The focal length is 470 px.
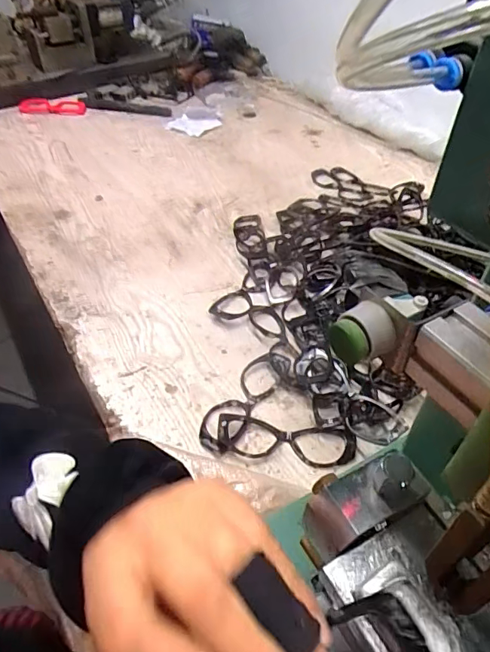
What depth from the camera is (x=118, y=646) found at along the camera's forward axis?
16.2cm

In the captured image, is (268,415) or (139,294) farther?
(139,294)

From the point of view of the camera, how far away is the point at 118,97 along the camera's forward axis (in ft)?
3.38

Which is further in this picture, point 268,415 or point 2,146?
point 2,146

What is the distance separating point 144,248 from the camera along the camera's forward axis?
0.73m

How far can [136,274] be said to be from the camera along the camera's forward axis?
2.258ft

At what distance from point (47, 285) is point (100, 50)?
0.69 m

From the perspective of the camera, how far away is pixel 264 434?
20.37 inches

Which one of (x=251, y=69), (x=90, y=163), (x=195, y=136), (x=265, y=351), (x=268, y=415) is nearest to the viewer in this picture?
(x=268, y=415)

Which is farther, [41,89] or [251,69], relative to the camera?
[251,69]

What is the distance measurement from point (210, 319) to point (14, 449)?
34.6 centimetres

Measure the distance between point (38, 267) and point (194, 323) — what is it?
25.4cm

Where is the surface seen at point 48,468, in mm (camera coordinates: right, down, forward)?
(-129, 94, 312)

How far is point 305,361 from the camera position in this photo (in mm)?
575

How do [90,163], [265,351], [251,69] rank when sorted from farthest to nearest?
[251,69] → [90,163] → [265,351]

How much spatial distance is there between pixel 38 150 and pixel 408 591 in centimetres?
96.4

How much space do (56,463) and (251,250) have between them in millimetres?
490

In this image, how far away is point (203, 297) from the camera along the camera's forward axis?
0.67m

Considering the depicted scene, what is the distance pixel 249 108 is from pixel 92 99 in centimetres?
34.6

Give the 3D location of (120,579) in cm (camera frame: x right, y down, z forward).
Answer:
(-4.7, 9.5, 17.8)

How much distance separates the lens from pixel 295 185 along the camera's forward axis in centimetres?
89.5

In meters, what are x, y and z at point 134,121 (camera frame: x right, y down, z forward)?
(-0.234, -0.433, 1.004)

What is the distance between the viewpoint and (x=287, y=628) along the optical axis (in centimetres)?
18.1
